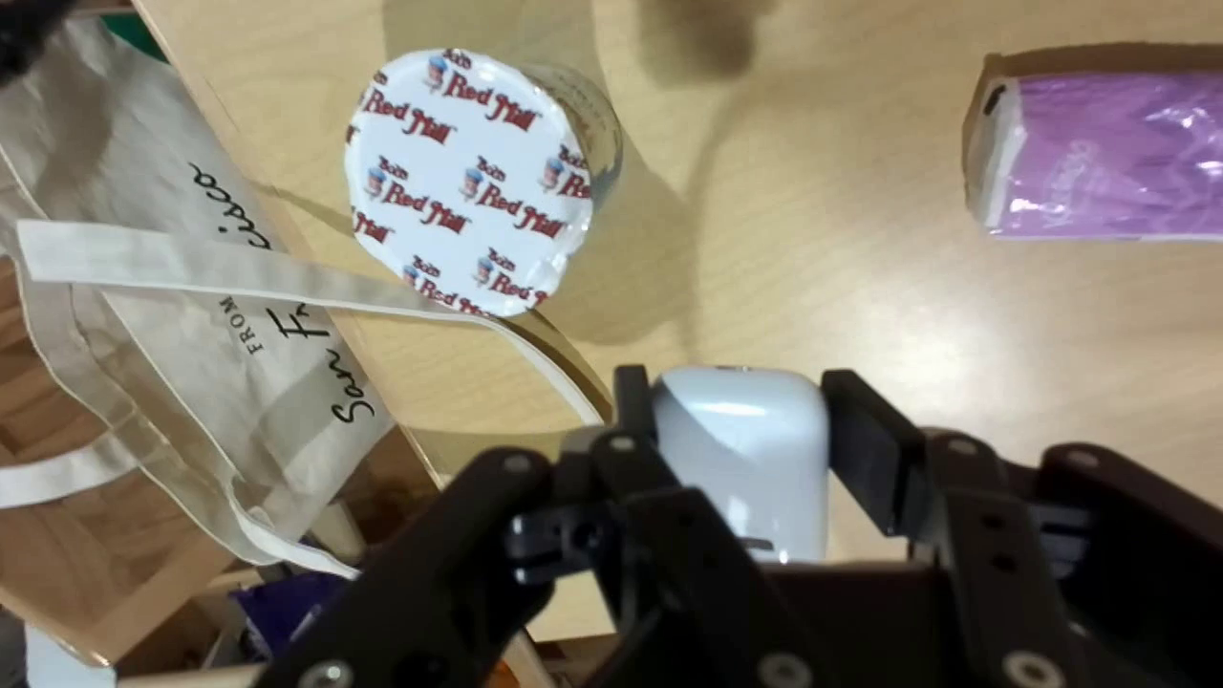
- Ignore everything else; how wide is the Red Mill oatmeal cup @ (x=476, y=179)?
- 9.1 cm
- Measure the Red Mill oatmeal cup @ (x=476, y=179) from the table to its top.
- 8.6 cm
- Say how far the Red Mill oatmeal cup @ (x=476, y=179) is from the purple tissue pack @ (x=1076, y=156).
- 21.0 cm
